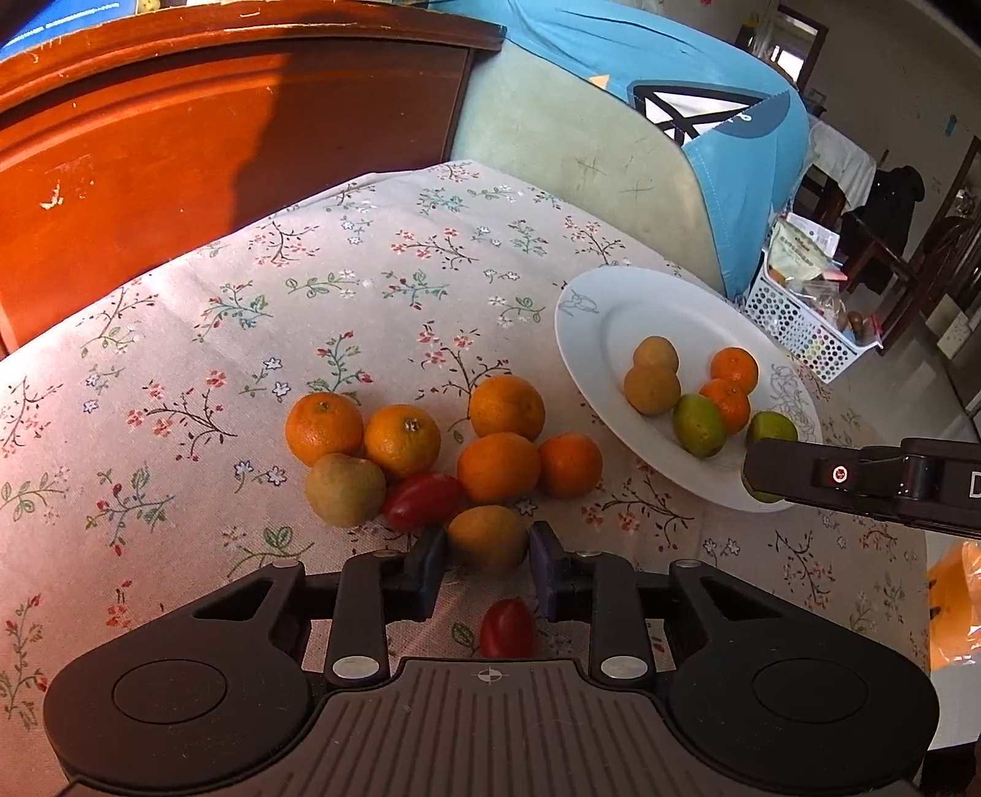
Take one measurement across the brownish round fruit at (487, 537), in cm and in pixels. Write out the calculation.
True span ≈ 2.3 cm
Edge pixels: (478, 569), (497, 505)
Span in pixels = √((497 − 478)² + (569 − 505)²) = 67 px
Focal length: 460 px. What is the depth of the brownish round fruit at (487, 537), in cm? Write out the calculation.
Depth = focal length × true span / span in pixels = 460 × 2.3 / 67 = 15.8 cm
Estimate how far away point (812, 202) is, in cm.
213.2
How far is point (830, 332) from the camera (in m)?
0.956
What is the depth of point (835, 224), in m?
1.737
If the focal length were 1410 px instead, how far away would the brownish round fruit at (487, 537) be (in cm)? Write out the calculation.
Depth = focal length × true span / span in pixels = 1410 × 2.3 / 67 = 48.4 cm
